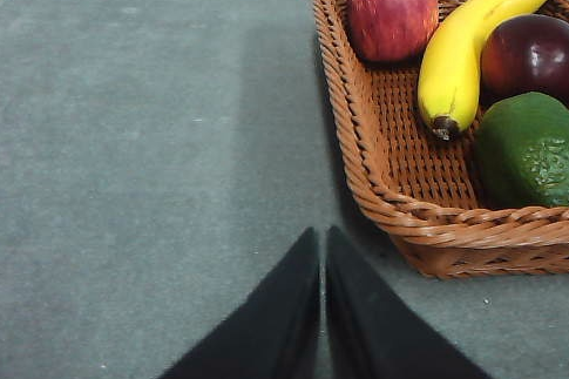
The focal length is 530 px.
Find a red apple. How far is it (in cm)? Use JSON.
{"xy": [392, 11], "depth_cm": 37.3}
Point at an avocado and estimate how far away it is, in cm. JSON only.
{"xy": [540, 151], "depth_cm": 25.0}
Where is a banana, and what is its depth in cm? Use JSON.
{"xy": [469, 44], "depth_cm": 36.0}
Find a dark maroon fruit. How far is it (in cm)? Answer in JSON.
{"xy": [533, 55], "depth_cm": 32.7}
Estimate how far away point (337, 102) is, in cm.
27.5
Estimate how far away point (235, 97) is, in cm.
38.8
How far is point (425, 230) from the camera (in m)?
0.203
